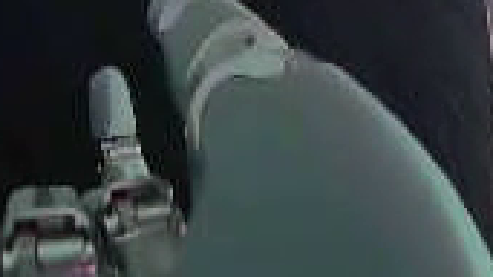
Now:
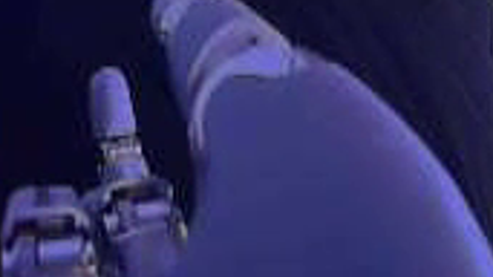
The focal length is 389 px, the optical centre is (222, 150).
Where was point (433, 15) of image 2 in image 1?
[419, 18]
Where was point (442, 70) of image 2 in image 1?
[427, 73]
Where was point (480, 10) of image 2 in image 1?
[466, 13]
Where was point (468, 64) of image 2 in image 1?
[454, 68]
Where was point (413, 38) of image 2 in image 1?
[398, 41]
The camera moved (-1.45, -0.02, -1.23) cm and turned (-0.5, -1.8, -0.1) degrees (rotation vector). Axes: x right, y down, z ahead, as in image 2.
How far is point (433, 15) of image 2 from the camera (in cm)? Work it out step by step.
Match in image 1: (419, 18)
Lens distortion: too large to triangulate
Estimated depth ~ 147.7 cm
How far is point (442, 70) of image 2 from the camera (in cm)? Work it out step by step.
Match in image 1: (427, 73)
Lens distortion: too large to triangulate
Estimated depth ~ 138.1 cm
